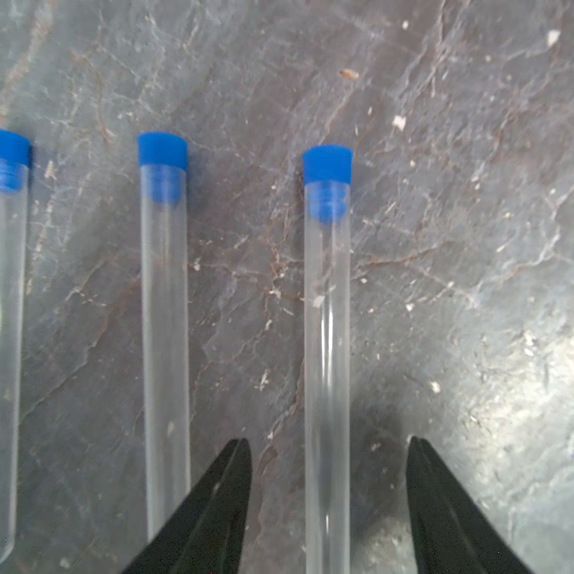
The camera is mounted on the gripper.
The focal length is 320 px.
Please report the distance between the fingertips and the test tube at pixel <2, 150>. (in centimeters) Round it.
16 cm
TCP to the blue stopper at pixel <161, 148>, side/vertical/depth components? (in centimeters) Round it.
6 cm to the left, then 8 cm up, then 6 cm forward
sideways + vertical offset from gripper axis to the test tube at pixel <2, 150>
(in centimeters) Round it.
12 cm to the left, then 7 cm up
